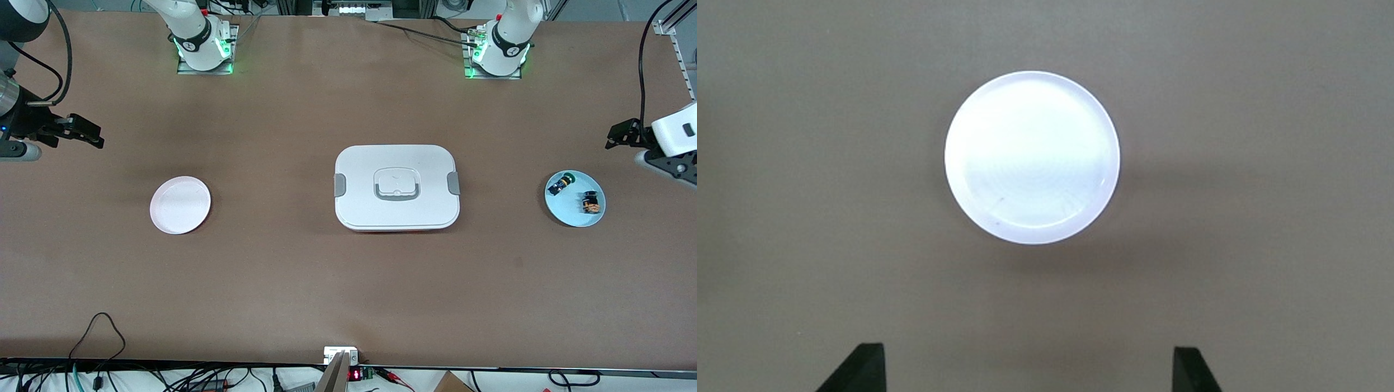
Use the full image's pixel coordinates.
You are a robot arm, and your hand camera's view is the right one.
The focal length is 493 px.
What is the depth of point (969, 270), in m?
0.554
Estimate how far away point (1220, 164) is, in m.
0.531
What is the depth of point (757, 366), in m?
0.575
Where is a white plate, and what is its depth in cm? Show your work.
Location: (1034, 156)
Edge pixels: (945, 158), (1120, 158)
Apparent size = 1120 − 945 = 175 px
Physical size ≈ 18.3 cm
Depth = focal length × physical size ÷ apparent size = 493 × 18.3 ÷ 175 = 51.6 cm
